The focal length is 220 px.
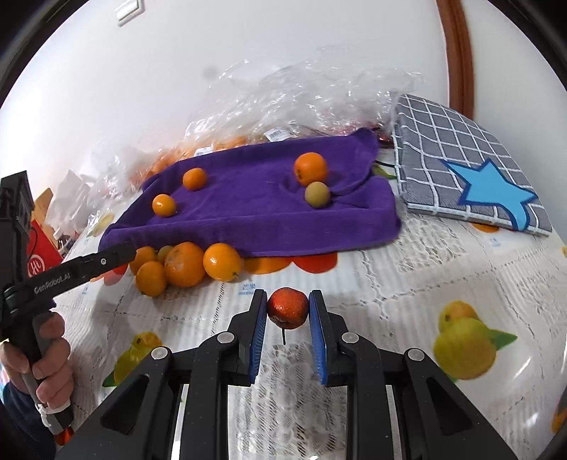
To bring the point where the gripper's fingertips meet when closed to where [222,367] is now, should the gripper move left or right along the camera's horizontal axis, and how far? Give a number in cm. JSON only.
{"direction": "left", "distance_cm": 2.4}

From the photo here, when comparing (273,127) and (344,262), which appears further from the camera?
(273,127)

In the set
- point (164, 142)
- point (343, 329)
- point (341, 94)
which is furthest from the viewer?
point (164, 142)

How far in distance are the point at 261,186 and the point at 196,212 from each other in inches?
3.69

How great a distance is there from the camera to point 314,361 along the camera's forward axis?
12.0 cm

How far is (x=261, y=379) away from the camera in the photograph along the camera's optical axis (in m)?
0.116

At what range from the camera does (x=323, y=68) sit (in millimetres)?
265

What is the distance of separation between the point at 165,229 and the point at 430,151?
1.184ft

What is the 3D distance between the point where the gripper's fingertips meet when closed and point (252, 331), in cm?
5.0

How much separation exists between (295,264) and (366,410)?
0.146 meters

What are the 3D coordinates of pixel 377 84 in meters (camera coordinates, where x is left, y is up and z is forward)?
(-0.144, 0.251, 0.262)

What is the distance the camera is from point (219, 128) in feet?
1.349

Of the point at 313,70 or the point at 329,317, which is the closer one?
the point at 329,317

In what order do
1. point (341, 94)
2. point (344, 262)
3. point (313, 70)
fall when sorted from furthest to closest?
point (341, 94) → point (313, 70) → point (344, 262)

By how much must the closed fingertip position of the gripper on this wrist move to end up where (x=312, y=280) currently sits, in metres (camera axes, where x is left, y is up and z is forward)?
(-0.018, 0.005, 0.041)

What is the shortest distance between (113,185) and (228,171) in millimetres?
287

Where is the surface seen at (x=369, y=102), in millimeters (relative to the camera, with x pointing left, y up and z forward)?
(-134, 229, 290)

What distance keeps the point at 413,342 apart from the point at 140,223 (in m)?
0.346

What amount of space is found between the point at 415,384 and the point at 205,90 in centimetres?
58.3

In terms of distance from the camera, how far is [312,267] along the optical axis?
18.0cm

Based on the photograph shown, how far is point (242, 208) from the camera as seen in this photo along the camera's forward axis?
255 mm

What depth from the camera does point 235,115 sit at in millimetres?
404

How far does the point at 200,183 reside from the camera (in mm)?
314

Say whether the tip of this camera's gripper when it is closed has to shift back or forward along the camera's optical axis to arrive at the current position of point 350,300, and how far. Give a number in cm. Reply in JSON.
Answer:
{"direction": "forward", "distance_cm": 2.0}

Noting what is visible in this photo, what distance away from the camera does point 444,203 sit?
17.9 cm

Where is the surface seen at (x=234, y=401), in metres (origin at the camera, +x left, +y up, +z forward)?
(0.033, -0.100, 0.105)

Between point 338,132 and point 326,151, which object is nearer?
point 326,151
